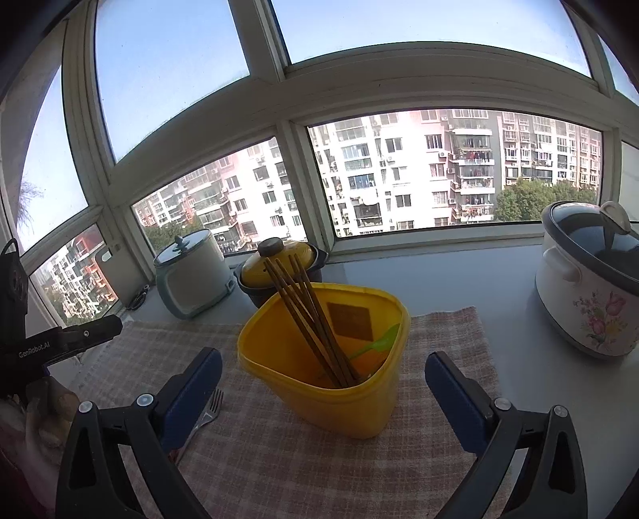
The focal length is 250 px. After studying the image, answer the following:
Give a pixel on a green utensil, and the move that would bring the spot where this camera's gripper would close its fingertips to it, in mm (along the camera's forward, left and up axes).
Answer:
(387, 339), offset (81, -58, -19)

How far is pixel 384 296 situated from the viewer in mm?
220

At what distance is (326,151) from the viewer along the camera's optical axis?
0.484m

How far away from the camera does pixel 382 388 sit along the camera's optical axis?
0.157 m

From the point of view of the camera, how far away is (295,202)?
53.1 cm

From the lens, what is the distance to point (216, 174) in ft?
1.840

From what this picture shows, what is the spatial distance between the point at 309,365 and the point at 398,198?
0.412 m

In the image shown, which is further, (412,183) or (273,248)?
(412,183)

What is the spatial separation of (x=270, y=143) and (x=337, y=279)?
344mm

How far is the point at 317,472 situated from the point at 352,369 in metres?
0.128

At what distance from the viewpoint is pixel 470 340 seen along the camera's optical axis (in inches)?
11.50

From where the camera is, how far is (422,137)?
425 millimetres

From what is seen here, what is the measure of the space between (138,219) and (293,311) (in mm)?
820

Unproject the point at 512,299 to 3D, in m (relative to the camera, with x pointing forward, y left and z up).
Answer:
(0.329, -0.327, -0.037)

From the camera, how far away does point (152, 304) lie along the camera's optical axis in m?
0.645

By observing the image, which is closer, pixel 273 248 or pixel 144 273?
pixel 273 248

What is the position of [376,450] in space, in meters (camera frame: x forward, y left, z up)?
(0.215, -0.060, -0.188)

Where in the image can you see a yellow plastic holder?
(325,385)
